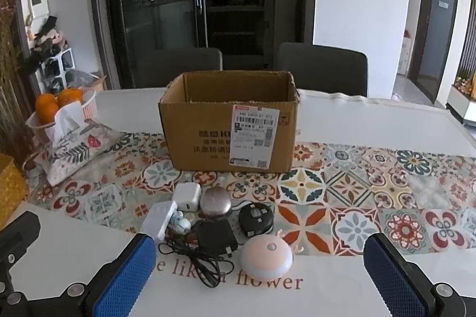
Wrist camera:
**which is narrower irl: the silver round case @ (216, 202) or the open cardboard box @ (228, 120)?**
silver round case

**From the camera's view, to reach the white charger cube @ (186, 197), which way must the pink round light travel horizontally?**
left

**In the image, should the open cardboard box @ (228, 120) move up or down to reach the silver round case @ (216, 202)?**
down

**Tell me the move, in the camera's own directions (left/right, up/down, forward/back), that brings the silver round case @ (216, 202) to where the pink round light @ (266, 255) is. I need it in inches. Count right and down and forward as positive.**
[3.0, 2.3, -3.1]

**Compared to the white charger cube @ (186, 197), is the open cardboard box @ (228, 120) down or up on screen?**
up

